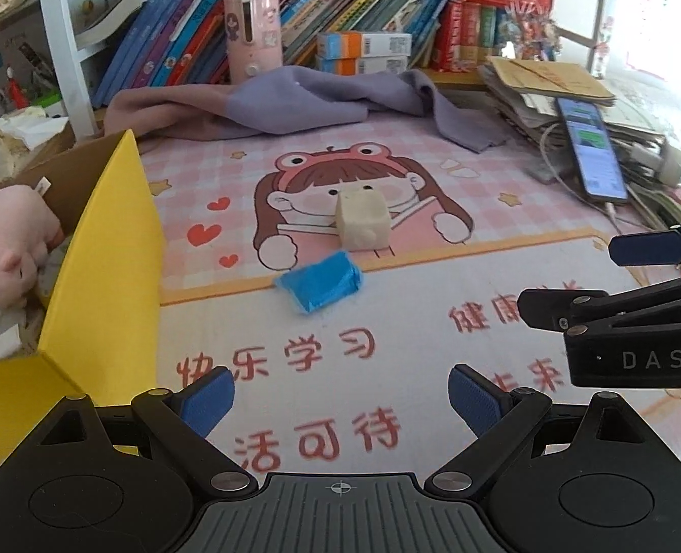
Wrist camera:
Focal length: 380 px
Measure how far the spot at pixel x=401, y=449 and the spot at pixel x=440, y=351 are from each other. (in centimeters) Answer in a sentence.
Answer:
The distance separating the spot at pixel x=401, y=449 and the spot at pixel x=440, y=351 is roughly 7.6 cm.
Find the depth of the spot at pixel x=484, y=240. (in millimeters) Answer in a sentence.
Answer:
From the lens, the spot at pixel x=484, y=240 is about 332 mm away.
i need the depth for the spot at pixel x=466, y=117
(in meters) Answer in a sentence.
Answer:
Relative to the camera, the spot at pixel x=466, y=117 sits at a depth of 0.512 m.
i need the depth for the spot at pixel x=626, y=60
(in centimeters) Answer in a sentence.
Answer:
The estimated depth of the spot at pixel x=626, y=60 from the camera is 78.3 cm.
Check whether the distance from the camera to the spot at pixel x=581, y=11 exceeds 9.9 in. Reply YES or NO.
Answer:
YES
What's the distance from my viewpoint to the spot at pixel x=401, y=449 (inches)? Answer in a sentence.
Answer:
Along the camera's viewing axis, the spot at pixel x=401, y=449 is 8.0 in out.
